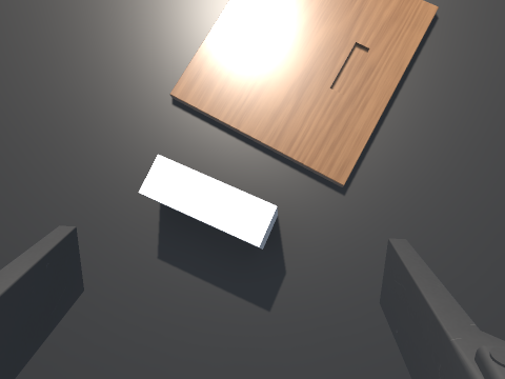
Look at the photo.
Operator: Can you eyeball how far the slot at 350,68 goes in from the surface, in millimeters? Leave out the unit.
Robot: 4
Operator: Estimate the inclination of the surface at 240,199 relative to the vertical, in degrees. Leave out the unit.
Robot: 90
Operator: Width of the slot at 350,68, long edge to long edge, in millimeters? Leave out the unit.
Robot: 13
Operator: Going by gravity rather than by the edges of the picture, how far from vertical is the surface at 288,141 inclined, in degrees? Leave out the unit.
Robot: 90
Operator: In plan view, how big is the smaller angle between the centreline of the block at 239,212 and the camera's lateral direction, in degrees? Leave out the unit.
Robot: 24
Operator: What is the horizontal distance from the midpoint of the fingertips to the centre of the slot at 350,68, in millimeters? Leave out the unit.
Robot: 180
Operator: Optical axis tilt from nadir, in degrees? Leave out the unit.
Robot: 11
